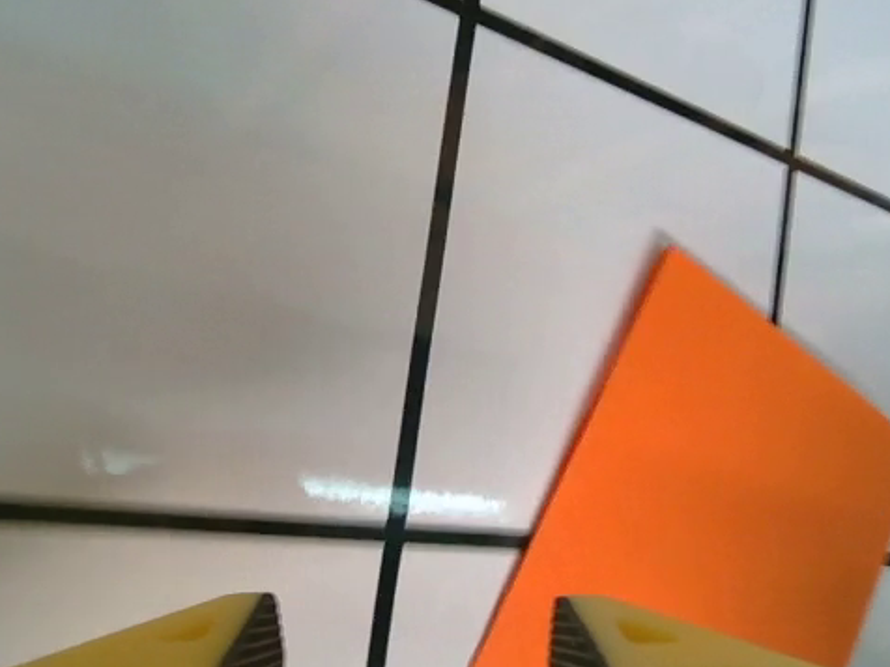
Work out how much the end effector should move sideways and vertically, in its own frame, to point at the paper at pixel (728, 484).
Right: 7.5 cm, down: 3.3 cm

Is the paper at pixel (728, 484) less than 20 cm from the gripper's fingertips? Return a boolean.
True

